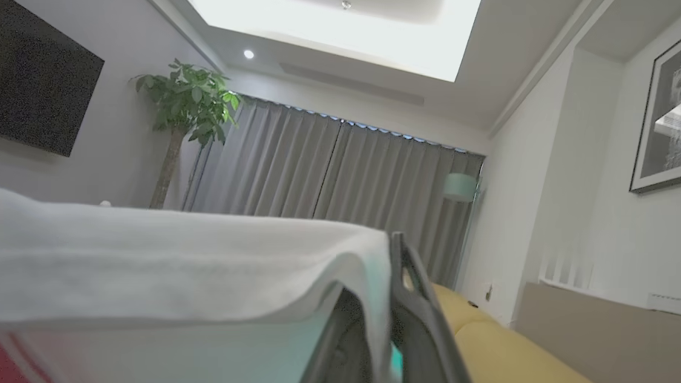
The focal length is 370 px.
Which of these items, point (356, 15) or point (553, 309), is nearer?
point (553, 309)

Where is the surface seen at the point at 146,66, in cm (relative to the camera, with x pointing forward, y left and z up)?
(321.6, 156.0, 100.7)

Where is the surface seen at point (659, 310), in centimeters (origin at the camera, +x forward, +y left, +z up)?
(72.2, -72.0, -26.7)

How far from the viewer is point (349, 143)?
12.886ft

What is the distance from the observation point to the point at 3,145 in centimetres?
229.0

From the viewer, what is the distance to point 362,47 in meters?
3.228

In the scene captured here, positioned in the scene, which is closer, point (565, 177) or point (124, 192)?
point (565, 177)

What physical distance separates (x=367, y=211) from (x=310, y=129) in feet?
3.519

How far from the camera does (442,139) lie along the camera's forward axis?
3.737 metres

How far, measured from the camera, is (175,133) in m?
3.452

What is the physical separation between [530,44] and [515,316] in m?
1.742

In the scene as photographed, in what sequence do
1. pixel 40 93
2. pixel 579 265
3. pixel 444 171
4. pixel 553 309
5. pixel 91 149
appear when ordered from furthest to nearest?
pixel 444 171 > pixel 91 149 > pixel 40 93 > pixel 579 265 > pixel 553 309

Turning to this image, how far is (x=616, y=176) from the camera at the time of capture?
152.5cm

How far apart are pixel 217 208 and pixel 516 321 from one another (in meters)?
3.149

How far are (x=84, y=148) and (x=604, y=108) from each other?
3317mm

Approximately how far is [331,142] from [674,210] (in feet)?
10.367

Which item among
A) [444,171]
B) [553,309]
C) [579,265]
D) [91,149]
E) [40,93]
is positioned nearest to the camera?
[553,309]

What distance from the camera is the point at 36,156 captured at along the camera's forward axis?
2.488 meters

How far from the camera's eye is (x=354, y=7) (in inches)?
110.80

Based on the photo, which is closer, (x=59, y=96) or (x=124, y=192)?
(x=59, y=96)

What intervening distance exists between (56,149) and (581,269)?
10.270 feet

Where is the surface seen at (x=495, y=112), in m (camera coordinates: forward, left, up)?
(3.305, -1.431, 0.734)

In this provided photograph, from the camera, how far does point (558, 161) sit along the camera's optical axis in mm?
1720
